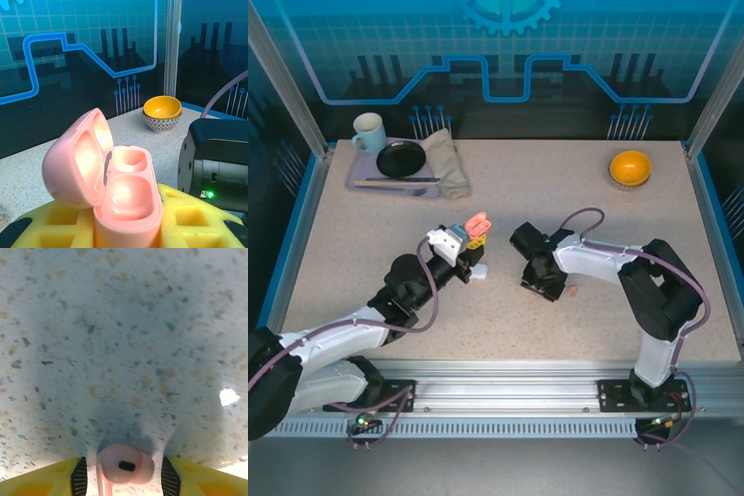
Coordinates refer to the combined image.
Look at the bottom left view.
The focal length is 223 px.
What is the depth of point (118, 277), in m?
0.068
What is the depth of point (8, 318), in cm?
7.6
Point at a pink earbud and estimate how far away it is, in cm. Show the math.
Location: (121, 466)
Opposite edges: (109, 446), (127, 482)
Span in the image = √((127 − 109)² + (482 − 446)²) = 40 px
Real span ≈ 1.5 cm
Depth = focal length × real span ÷ span in the image = 223 × 1.5 ÷ 40 = 8.4 cm
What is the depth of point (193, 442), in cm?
8.7
